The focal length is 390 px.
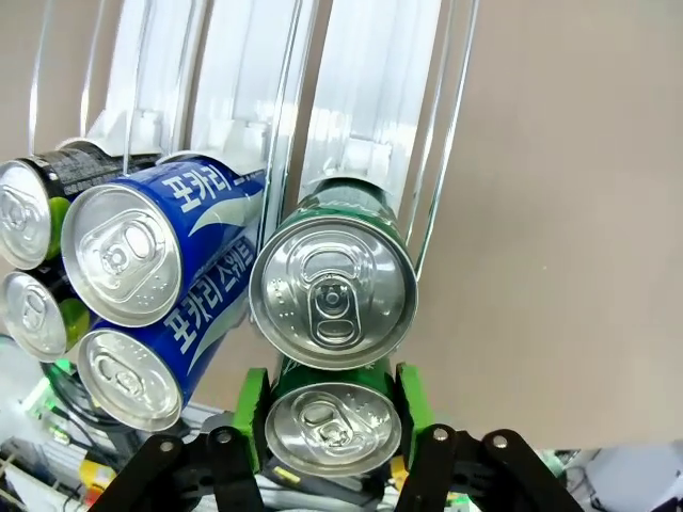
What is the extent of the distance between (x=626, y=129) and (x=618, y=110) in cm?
1.6

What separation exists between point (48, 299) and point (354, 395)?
14.6 centimetres

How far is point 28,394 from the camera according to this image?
1.450 feet

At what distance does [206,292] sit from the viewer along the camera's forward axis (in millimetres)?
173

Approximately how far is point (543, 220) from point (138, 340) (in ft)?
0.83

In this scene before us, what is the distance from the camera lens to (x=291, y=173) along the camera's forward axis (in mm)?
238

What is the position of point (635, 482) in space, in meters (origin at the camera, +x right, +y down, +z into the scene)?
(1.299, 0.958, 1.157)

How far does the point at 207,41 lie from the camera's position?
0.21m

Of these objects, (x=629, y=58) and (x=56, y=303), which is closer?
(x=56, y=303)

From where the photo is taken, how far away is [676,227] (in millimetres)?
238

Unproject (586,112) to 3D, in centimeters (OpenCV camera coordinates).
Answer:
(16.8, -10.6, 21.5)

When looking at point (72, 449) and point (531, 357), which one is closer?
point (531, 357)

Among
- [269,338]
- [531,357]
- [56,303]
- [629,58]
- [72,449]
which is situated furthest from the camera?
[72,449]

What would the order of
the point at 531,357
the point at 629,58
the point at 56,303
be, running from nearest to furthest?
the point at 56,303 → the point at 629,58 → the point at 531,357

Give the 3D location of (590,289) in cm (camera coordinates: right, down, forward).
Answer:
(19.5, 1.8, 26.1)

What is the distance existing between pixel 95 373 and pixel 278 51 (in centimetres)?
20.1

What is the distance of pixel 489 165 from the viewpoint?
0.768ft

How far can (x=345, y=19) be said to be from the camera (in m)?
0.20

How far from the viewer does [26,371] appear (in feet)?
1.51

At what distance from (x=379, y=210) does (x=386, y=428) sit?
0.248ft

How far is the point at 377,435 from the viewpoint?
12.1 centimetres

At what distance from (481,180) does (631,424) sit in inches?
12.96

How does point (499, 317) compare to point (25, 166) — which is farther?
point (499, 317)
